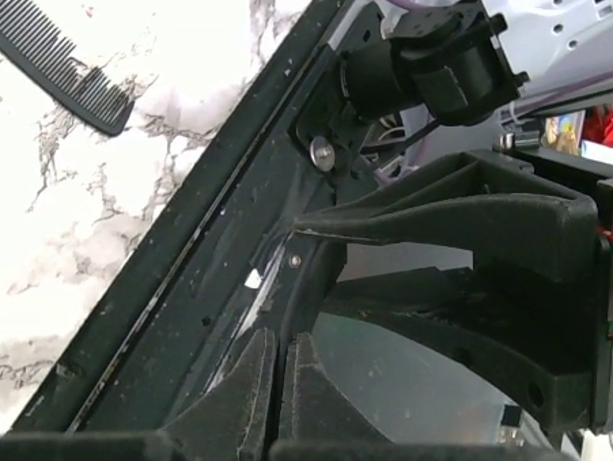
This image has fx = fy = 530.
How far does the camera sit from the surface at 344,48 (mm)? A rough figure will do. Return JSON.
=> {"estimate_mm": 501}
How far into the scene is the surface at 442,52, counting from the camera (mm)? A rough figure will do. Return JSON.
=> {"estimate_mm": 397}
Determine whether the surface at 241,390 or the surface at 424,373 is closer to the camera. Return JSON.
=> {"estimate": "surface at 241,390"}
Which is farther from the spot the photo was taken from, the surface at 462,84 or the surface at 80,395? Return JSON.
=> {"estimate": "surface at 462,84"}
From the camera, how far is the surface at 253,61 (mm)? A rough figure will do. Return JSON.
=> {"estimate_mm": 422}
